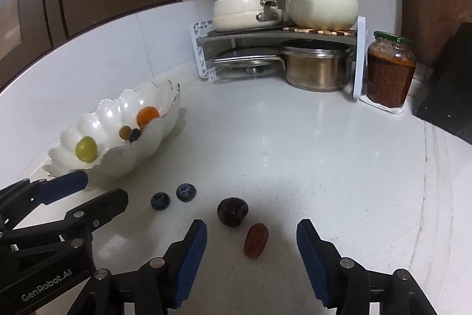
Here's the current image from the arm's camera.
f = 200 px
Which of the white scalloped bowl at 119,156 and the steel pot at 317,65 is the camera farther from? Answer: steel pot
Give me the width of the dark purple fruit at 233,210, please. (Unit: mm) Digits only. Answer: 26
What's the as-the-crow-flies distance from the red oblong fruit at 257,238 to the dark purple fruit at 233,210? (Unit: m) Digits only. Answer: 0.034
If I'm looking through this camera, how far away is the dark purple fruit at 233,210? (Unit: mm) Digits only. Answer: 179
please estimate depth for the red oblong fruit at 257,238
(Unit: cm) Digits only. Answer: 16.3
